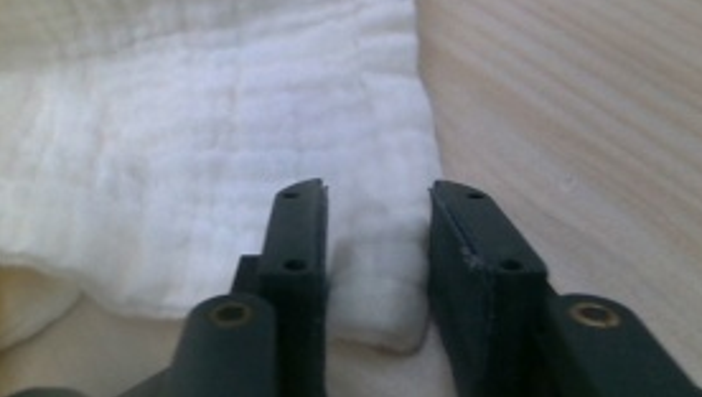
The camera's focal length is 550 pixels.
Camera distance of the cloth at column 110, row 118?
A. 12.2 cm B. 24.2 cm

A. 12.2 cm

Give me the range from the camera to the spot at pixel column 606, row 349.
A. 9.7 cm B. 6.3 cm

B. 6.3 cm

From where this photo was taken, how far away is the spot at pixel column 634, row 39?
A. 27.3 cm B. 13.3 cm

B. 13.3 cm

